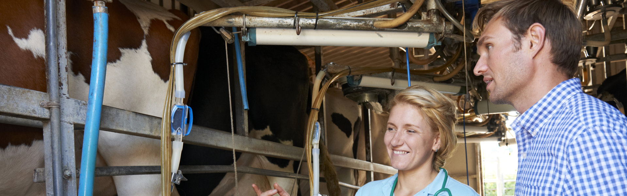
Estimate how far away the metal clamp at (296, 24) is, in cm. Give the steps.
Opposite edges: (295, 11), (298, 35)
True size ≈ 11.7 cm
Size in the image = √((298 − 295)² + (35 − 11)²) = 24 px
Focal length ≈ 440 px
Depth = focal length × true size / size in the image = 440 × 11.7 / 24 = 214.5 cm
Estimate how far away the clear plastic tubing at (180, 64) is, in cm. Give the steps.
Opposite edges: (185, 33), (179, 97)
True size ≈ 30.5 cm
Size in the image = √((185 − 179)² + (97 − 33)²) = 64 px
Depth = focal length × true size / size in the image = 440 × 30.5 / 64 = 209.7 cm
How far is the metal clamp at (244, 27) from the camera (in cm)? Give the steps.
Opposite edges: (244, 14), (245, 41)
True size ≈ 13.8 cm
Size in the image = √((245 − 244)² + (41 − 14)²) = 27 px
Depth = focal length × true size / size in the image = 440 × 13.8 / 27 = 224.9 cm
